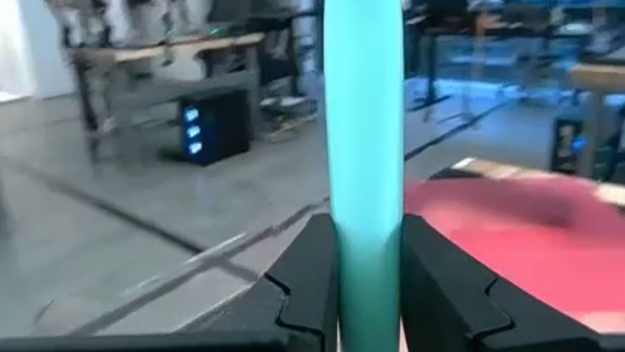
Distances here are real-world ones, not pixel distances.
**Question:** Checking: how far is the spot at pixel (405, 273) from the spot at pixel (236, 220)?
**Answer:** 8.4 ft

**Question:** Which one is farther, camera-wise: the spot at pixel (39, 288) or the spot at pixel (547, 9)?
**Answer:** the spot at pixel (547, 9)

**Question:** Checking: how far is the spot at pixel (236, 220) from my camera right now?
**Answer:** 8.6 ft

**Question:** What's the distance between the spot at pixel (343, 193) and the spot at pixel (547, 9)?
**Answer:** 14.3 ft

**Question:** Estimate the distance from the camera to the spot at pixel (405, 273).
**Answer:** 0.3 ft

